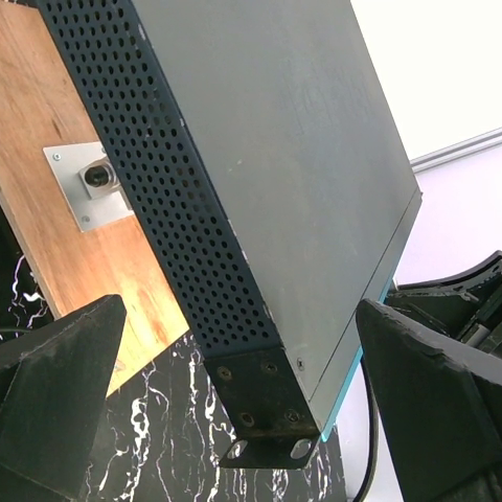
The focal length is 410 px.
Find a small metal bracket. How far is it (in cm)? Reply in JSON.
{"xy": [100, 204], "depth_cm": 48.5}
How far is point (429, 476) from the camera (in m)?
0.091
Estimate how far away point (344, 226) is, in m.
0.254
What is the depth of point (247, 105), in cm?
18.9
